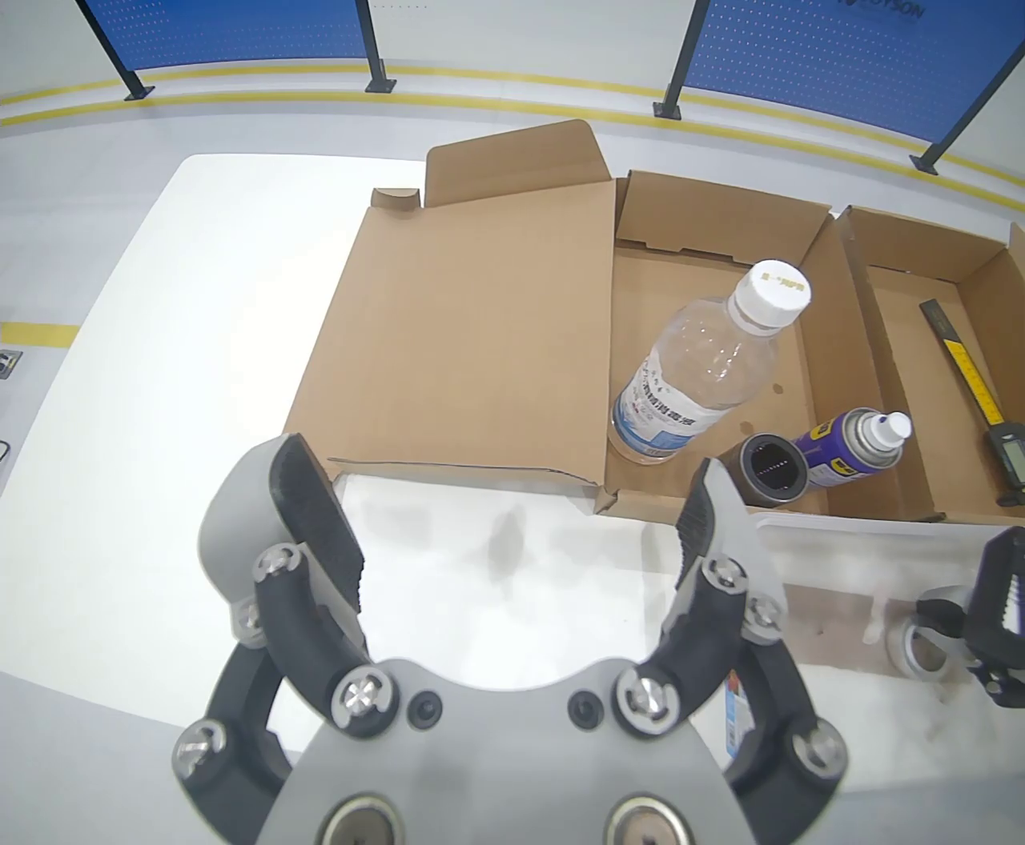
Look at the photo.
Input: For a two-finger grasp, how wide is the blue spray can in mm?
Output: Around 44 mm, I'd say.
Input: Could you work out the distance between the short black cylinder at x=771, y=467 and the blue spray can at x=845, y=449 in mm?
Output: My estimate is 45 mm.
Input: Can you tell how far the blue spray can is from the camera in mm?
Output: About 241 mm.
